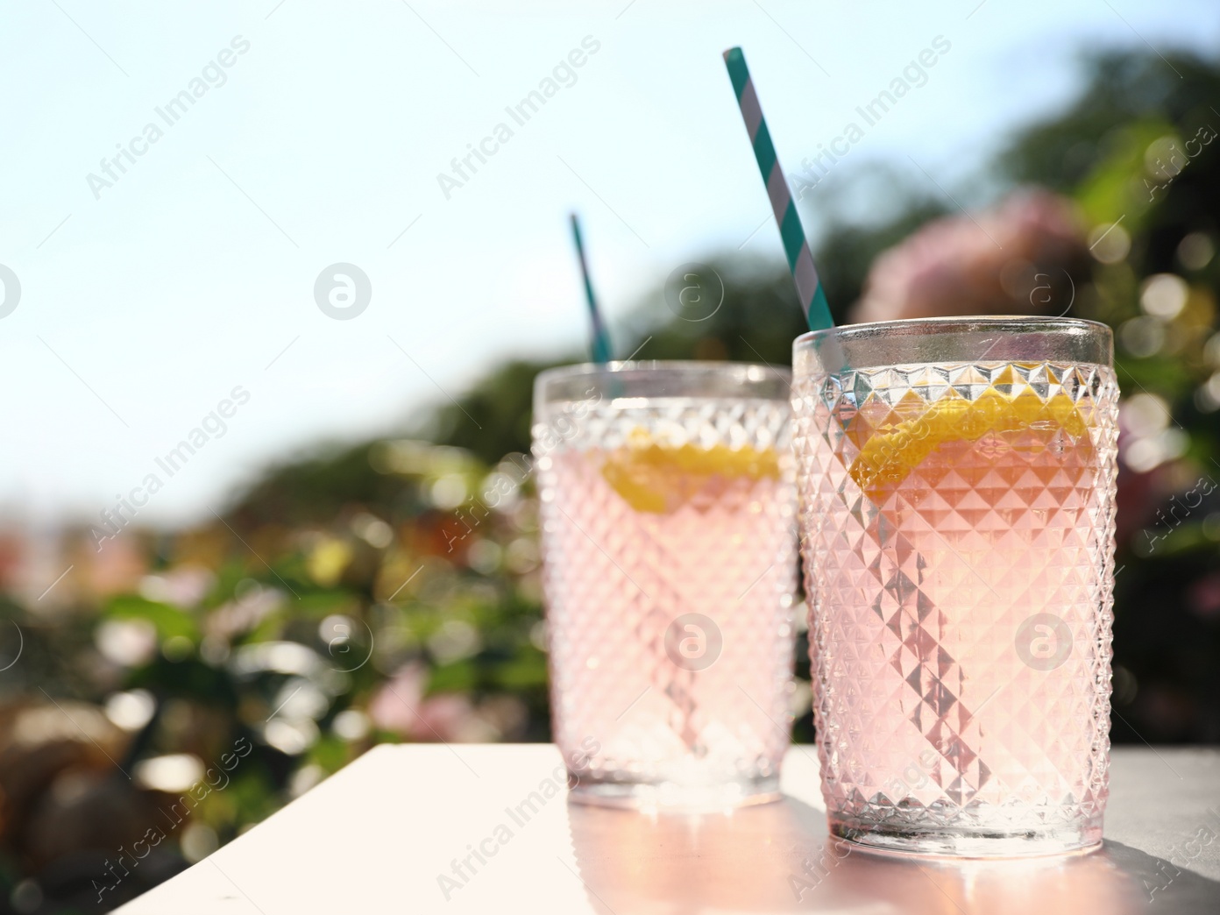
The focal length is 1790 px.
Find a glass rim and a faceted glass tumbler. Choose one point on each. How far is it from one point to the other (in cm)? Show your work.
Glass rim: pixel (958, 327), depth ~ 42.5 cm
Faceted glass tumbler: pixel (961, 578), depth ~ 42.3 cm
Gap across the image ~ 6.0 cm
Depth gap = 42.5 - 42.3 = 0.2 cm
Total distance = sqrt(gap across the image**2 + depth gap**2) = sqrt(6.0**2 + 0.2**2) = 6.0 cm
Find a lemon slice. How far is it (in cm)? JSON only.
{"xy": [957, 427], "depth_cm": 42.8}
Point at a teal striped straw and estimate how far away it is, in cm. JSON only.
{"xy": [780, 195], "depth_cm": 47.7}
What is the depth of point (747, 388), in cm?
52.5
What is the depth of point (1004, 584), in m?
0.423
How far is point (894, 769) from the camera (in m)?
0.428
